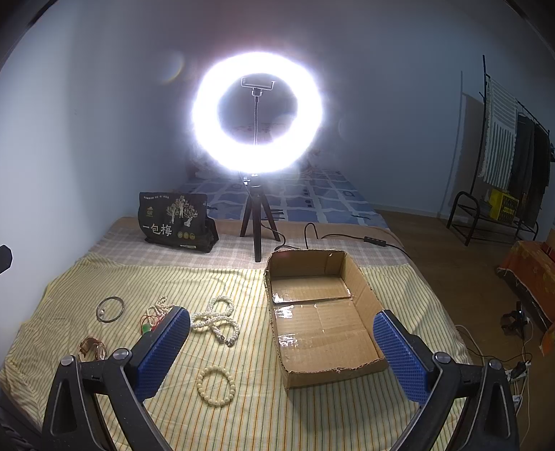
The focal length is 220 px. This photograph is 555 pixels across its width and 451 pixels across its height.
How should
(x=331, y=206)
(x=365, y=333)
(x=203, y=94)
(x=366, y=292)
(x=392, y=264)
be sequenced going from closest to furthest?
(x=365, y=333) < (x=366, y=292) < (x=203, y=94) < (x=392, y=264) < (x=331, y=206)

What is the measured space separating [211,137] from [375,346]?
1.695 feet

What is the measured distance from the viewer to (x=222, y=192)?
1.04 meters

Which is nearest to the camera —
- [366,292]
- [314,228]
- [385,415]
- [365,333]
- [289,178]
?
[385,415]

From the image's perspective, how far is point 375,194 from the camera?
72.10 inches

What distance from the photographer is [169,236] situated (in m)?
0.55

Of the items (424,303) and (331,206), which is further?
(331,206)

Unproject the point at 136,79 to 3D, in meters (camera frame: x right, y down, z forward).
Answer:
(-0.567, -0.607, 0.616)

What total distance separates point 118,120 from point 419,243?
72.49 inches

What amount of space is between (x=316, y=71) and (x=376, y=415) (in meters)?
1.91

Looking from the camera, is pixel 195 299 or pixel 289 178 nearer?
pixel 195 299

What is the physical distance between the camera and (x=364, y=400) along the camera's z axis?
0.22 meters

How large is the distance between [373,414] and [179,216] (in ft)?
1.91

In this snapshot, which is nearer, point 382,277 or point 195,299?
point 195,299

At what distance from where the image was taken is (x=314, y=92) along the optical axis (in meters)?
0.41

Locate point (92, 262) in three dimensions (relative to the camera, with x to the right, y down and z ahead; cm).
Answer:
(-52.0, 8.9, 45.4)

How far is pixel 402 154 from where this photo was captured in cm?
164.0

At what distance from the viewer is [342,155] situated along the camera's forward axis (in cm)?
170.1

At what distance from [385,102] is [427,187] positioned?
887 mm

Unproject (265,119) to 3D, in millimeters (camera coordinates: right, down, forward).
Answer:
(-27, -234, 448)

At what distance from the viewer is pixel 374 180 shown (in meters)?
1.78

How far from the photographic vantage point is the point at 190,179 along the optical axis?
128.2 cm

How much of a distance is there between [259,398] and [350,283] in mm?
282
